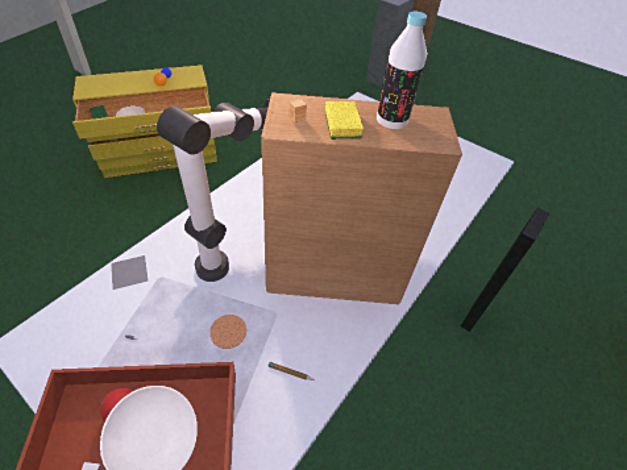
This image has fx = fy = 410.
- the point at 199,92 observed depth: 225 cm
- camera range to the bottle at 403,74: 73 cm
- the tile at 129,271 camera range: 119 cm
